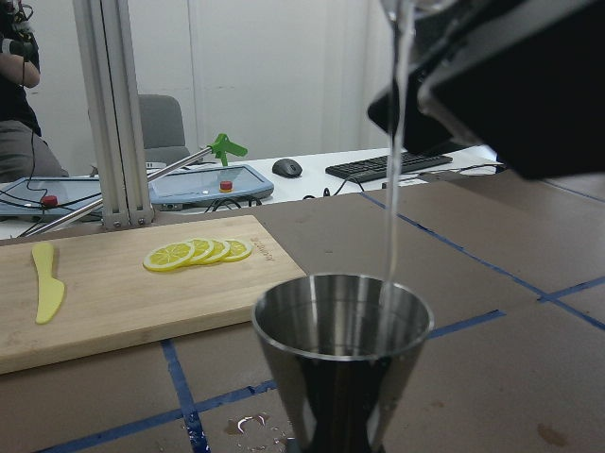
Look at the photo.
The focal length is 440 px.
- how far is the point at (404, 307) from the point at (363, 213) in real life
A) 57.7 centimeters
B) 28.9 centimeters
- A
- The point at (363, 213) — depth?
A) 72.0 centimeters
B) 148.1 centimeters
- A
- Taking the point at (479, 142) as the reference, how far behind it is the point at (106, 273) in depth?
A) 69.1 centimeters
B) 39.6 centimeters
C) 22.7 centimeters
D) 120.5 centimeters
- B
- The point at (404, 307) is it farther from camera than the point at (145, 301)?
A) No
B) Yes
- A
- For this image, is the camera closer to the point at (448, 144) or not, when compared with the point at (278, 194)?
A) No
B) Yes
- B
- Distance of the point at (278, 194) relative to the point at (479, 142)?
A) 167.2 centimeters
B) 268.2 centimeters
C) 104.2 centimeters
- C
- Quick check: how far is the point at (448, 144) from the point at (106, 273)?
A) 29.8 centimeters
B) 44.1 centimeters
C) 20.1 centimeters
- B
